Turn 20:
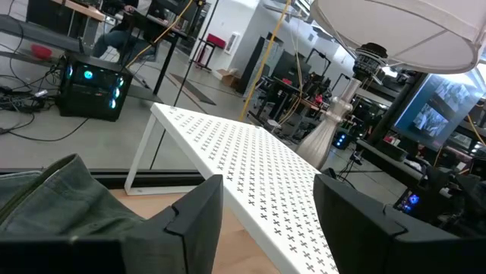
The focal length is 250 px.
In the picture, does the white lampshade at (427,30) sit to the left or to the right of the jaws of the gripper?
right
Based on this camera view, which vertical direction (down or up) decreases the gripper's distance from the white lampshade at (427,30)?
up
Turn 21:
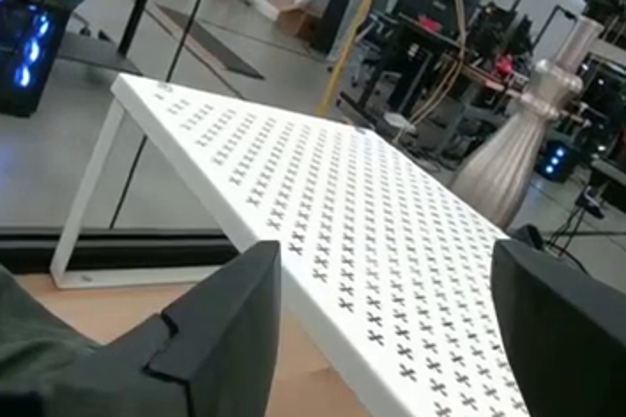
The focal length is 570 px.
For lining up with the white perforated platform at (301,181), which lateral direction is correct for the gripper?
left
